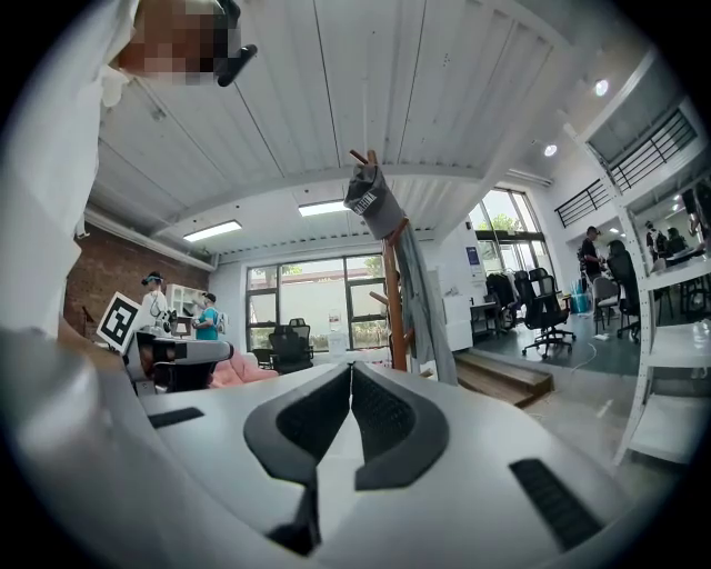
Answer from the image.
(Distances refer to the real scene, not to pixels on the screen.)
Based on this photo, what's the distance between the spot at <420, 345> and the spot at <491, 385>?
1.97 metres
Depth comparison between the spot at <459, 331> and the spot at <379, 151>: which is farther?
the spot at <459, 331>
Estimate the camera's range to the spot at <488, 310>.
3.21 metres
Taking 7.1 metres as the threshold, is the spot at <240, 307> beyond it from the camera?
no
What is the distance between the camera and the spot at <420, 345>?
0.45 metres
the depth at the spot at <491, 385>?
1.43 metres
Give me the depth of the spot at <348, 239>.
3.72 metres
